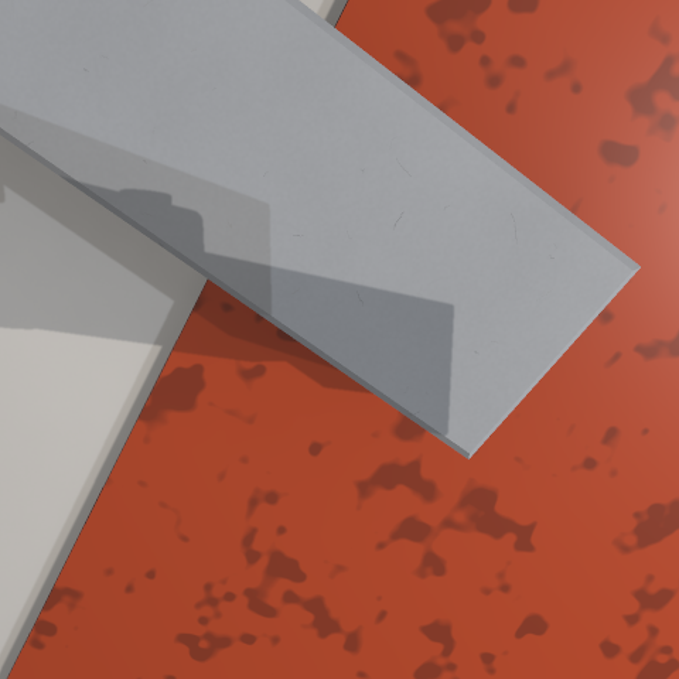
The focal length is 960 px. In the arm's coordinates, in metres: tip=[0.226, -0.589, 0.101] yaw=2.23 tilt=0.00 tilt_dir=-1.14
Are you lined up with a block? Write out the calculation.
Block: pixel (292, 186)
Spot straight below the gripper: (292, 360)
Error right in the picture ≈ -0.002 m
Error up in the picture ≈ 0.040 m
Picture right, in the arm's axes = (cos(yaw), sin(yaw)) = (cos(2.23), sin(2.23)) = (-0.612, 0.790)
Picture up, in the arm's axes = (-sin(yaw), cos(yaw)) = (-0.790, -0.612)
Move = error right × picture right + error up × picture up = -0.002 × (-0.612, 0.790) + 0.040 × (-0.790, -0.612) = (-0.030, -0.026) m
Goal = tip + move = (0.226, -0.589) + (-0.030, -0.026) = (0.196, -0.615) m
Distance to move = √((-0.030)² + (-0.026)²) = 0.040 m
Lined up (within 0.02 m)? 0.040 ≥ 0.02, so no
